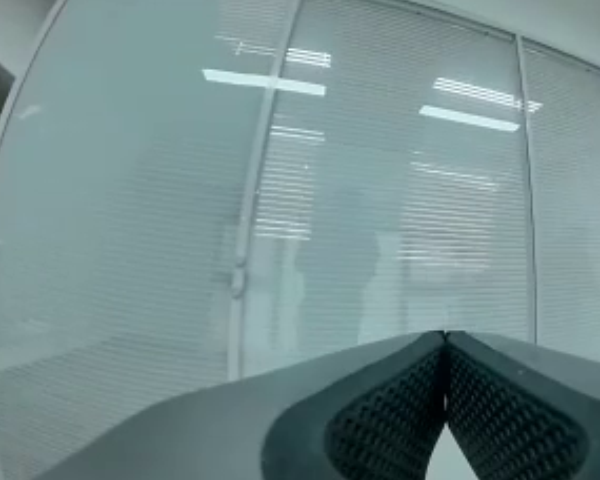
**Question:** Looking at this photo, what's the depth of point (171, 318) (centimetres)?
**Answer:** The camera is separated from point (171, 318) by 97.6 centimetres.

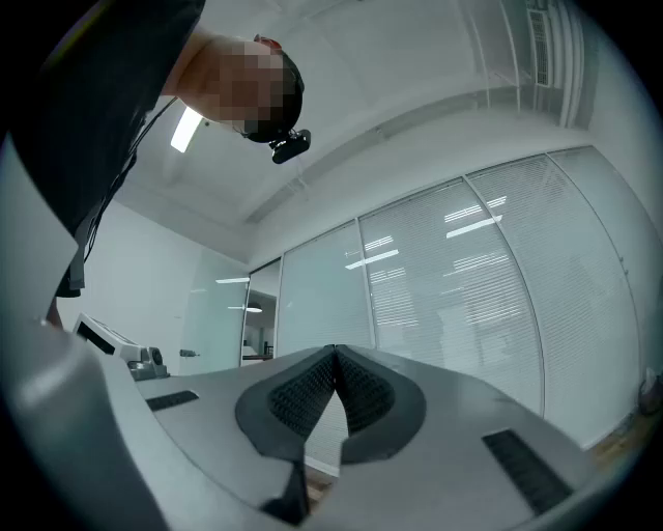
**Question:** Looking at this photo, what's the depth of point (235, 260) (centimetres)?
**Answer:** The camera is separated from point (235, 260) by 207.4 centimetres.

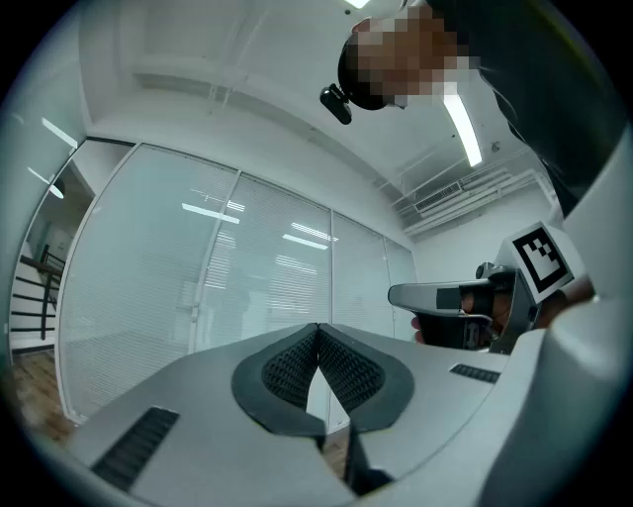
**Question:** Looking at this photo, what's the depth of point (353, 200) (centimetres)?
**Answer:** The camera is separated from point (353, 200) by 190.9 centimetres.

